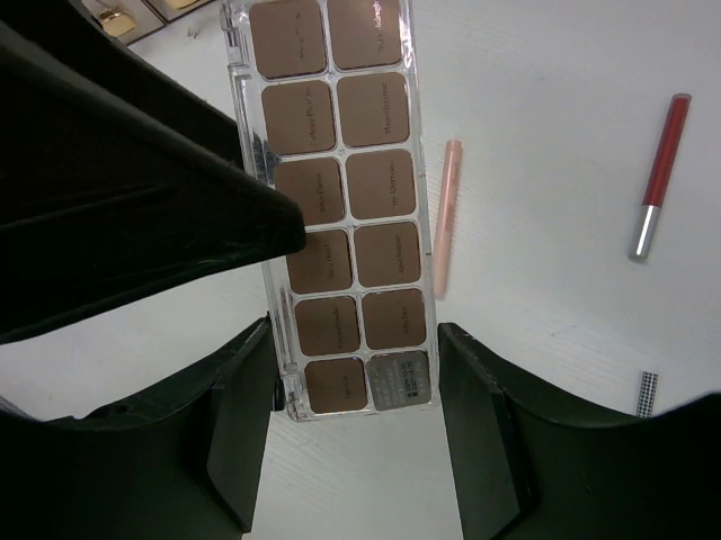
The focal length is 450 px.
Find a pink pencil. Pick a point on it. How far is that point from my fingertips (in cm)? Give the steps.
Where the fingertips would meet: pixel (356, 330), depth ~ 14.9 cm
Pink pencil: pixel (448, 190), depth ~ 36.4 cm
Ahead = object depth - fingertip depth = 36.4 - 14.9 = 21.5 cm
Right of the fingertips ~ 7.6 cm
Down from the fingertips ~ -8.4 cm
Total distance = sqrt(ahead**2 + right**2 + down**2) = sqrt(21.5**2 + 7.6**2 + (-8.4)**2) = 24.3 cm
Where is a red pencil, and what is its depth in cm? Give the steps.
Position in the image: (667, 151)
Edges: (637, 258), (683, 93)
Span in the image = sqrt((683 - 637)**2 + (258 - 93)**2) = 171 px
Actual span ~ 13.4 cm
Distance = focal length * actual span / span in the image = 450 * 13.4 / 171 = 35.3 cm
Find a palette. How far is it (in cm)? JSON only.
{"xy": [323, 81], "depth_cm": 12.0}
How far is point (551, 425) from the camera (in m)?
0.061
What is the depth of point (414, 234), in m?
0.132
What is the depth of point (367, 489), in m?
0.357
